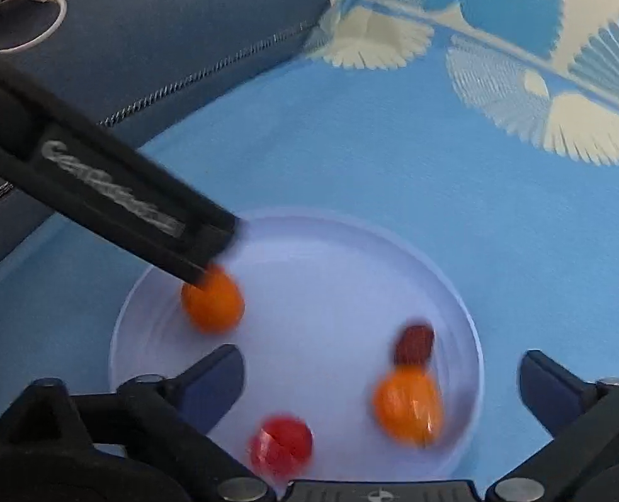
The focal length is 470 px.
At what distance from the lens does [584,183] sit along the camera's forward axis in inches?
15.60

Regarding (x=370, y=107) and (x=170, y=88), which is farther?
(x=370, y=107)

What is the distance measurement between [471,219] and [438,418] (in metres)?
0.191

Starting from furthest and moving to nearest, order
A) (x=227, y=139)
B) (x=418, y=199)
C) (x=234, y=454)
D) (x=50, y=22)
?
(x=227, y=139), (x=418, y=199), (x=50, y=22), (x=234, y=454)

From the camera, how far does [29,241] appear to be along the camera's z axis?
296mm

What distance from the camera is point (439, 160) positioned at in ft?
1.340

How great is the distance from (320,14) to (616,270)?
0.462 meters

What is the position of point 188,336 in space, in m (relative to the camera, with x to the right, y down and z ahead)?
(-0.070, 0.049, 0.262)

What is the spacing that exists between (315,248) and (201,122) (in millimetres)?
188

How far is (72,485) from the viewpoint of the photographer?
57 mm

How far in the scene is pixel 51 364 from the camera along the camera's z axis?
24.6 centimetres

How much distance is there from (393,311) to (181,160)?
0.709 feet

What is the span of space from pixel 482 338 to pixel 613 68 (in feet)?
1.377

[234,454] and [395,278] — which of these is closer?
[234,454]

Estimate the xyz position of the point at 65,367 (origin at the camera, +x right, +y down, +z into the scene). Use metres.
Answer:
(-0.146, 0.067, 0.246)

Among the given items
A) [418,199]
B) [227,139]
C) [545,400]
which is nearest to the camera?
[545,400]

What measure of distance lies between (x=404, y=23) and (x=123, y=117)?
1.269ft

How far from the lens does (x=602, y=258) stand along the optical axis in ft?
1.083

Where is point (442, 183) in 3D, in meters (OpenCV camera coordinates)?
(0.113, -0.058, 0.388)

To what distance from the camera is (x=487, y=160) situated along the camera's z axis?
414mm

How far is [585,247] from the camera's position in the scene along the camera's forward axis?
1.110 feet

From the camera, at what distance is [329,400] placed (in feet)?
0.801

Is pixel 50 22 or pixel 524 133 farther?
pixel 524 133
